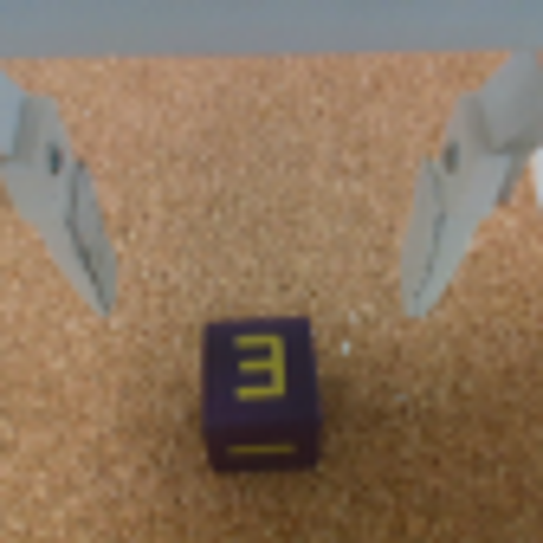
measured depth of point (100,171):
31cm
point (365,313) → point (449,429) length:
5cm
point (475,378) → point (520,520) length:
5cm
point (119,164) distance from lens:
31cm
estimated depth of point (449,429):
23cm
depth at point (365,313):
26cm
